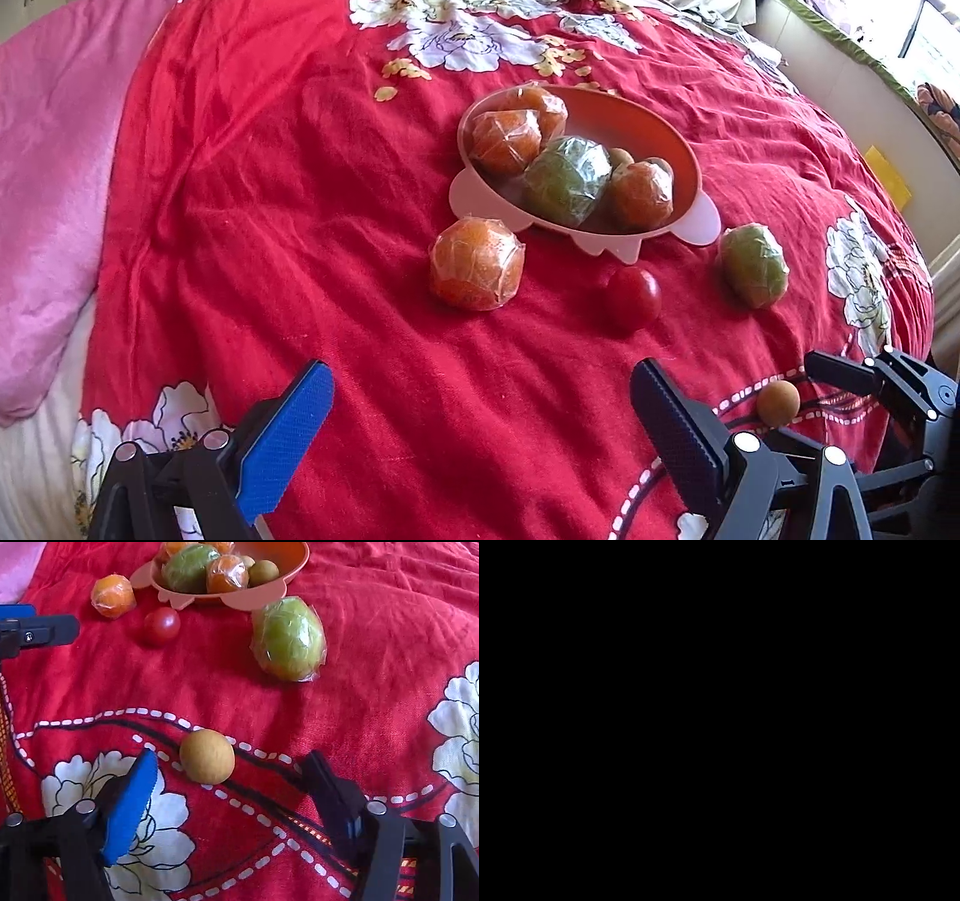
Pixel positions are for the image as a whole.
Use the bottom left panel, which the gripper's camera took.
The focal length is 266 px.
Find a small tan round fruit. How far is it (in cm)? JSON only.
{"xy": [206, 756], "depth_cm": 11.5}
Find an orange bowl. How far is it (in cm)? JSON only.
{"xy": [290, 548], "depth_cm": 22.1}
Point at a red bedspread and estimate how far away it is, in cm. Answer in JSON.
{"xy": [385, 610], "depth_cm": 16.2}
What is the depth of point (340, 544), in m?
0.238
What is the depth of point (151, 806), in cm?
11.5
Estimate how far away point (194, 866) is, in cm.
9.6
